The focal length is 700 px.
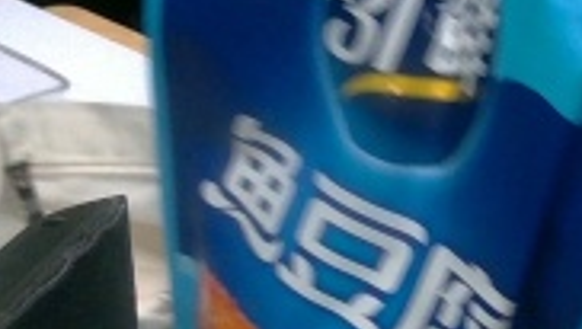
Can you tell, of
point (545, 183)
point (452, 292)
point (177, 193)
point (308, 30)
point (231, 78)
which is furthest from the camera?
point (177, 193)

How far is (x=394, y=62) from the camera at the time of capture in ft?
0.583

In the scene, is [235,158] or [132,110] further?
[132,110]

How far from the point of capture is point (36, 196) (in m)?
0.312

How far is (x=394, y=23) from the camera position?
0.176m

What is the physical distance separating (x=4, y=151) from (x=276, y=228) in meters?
0.146

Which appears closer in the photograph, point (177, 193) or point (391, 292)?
point (391, 292)

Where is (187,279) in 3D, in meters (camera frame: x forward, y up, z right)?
(0.267, -0.044, -0.039)

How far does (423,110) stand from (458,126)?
1.1 centimetres

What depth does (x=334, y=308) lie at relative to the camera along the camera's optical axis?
19.3 cm

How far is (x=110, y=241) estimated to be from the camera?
7.8 cm

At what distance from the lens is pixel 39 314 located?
2.49 inches

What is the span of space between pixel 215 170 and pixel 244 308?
47 millimetres

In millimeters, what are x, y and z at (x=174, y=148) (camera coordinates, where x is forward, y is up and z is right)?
(246, 5, -40)

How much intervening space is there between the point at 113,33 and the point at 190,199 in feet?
1.731

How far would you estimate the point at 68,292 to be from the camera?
0.225 feet

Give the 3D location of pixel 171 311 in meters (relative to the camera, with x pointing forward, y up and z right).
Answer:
(0.303, -0.064, -0.051)

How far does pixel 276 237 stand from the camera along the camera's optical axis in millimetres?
207

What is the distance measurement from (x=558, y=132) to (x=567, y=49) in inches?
0.66

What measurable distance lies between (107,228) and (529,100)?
10.0 cm

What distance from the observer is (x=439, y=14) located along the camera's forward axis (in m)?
0.169

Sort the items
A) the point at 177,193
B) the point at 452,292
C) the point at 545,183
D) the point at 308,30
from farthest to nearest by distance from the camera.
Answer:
the point at 177,193 → the point at 308,30 → the point at 452,292 → the point at 545,183

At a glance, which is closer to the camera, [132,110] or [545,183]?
[545,183]
